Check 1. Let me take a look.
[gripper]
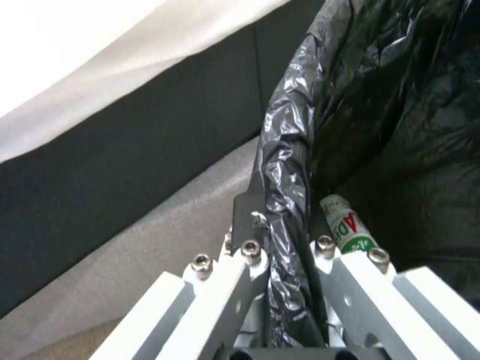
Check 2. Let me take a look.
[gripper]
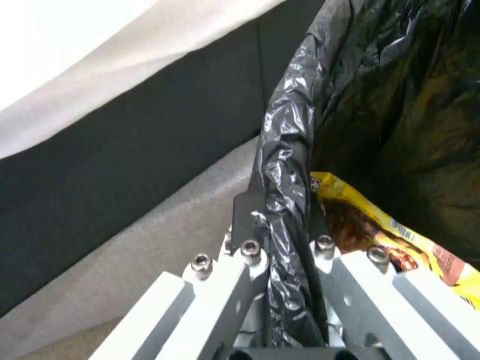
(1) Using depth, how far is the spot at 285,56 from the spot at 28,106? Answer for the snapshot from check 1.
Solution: 11.7 inches
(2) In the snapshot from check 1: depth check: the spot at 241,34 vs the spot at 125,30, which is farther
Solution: The spot at 241,34
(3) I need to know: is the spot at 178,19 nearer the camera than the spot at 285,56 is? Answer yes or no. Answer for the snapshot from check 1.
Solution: Yes
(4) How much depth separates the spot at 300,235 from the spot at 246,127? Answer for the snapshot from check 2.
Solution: 9.8 inches
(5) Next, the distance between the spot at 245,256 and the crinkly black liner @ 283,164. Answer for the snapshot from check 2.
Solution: 1.4 inches
